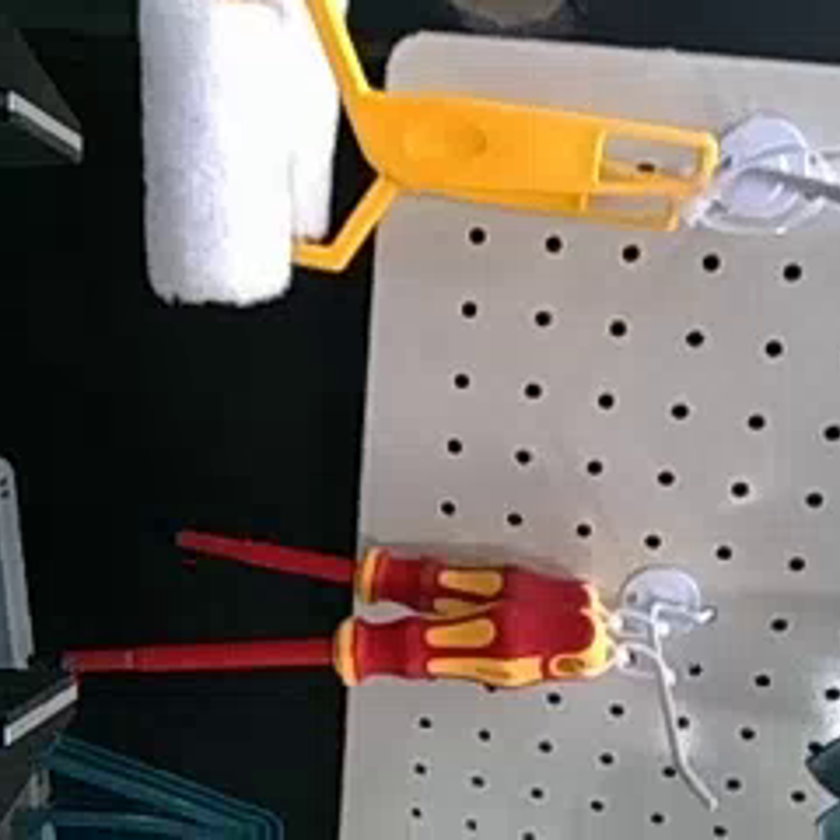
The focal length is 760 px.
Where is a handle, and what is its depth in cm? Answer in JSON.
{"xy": [509, 645], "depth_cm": 27.0}
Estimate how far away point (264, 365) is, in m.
0.36
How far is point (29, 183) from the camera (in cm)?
35.4
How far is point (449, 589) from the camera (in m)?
0.31
